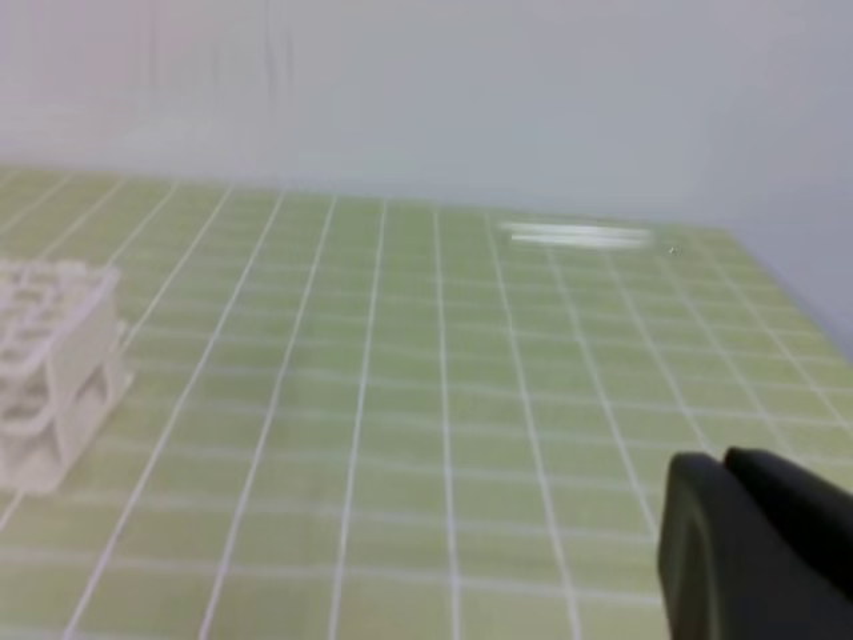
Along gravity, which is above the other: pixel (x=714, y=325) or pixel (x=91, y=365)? pixel (x=91, y=365)
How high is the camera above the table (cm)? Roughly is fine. 24
